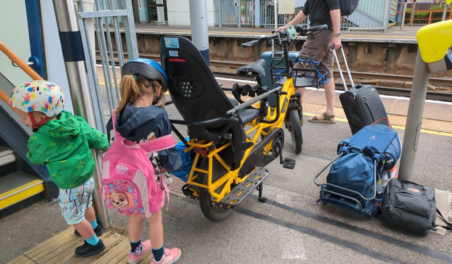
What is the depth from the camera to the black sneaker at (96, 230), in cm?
287.7
